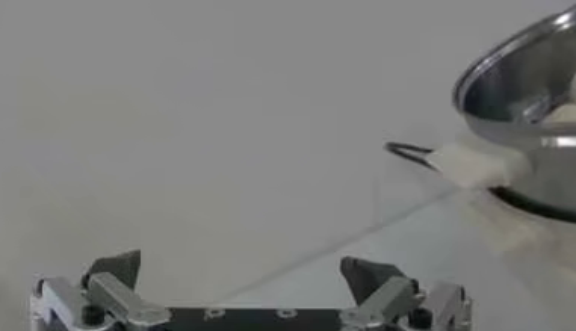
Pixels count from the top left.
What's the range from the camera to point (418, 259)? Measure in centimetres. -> 67.3 centimetres
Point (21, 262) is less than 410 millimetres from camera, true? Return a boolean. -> false
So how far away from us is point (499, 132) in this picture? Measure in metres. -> 0.388 metres
